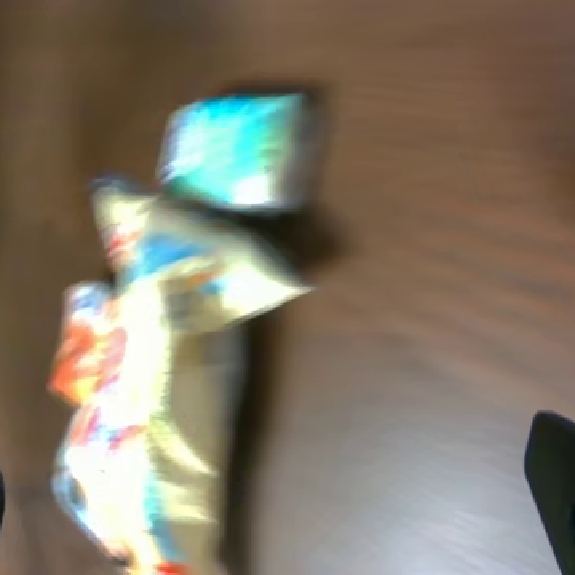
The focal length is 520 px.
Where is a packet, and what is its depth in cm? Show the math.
Pixel: (238, 150)
Opposite edges: (238, 95), (238, 211)
Size in pixels = 211 − 95 = 116 px
Physical size ≈ 5.7 cm
Distance = focal length × physical size / size in pixels = 520 × 5.7 / 116 = 25.6 cm
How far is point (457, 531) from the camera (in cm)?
20.1
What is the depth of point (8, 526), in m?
0.423
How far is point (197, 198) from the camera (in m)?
0.258
